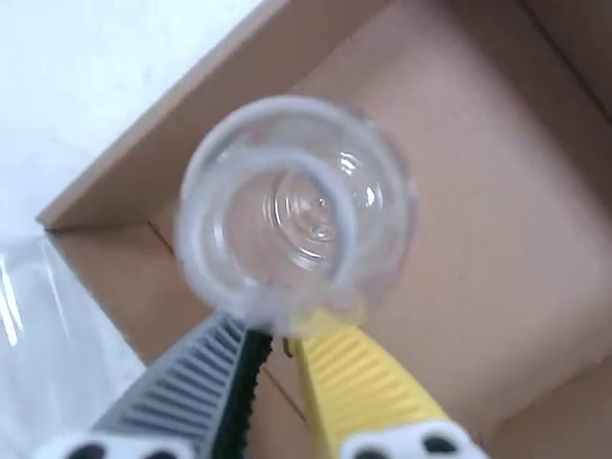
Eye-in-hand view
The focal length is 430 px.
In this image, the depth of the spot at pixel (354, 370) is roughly 4 in.
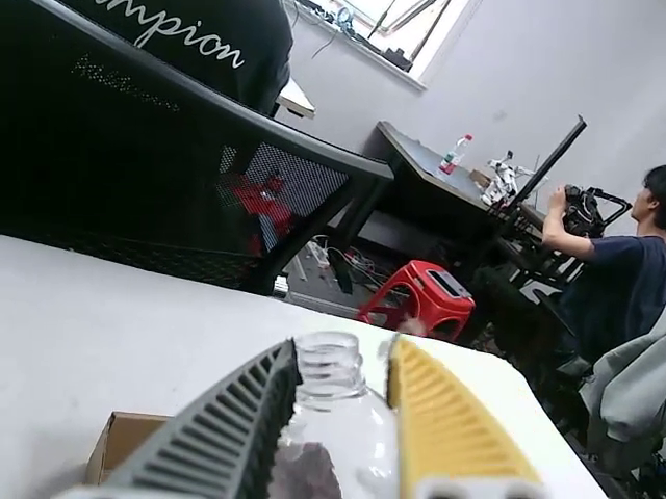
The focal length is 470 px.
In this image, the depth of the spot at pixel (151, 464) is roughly 3 in.
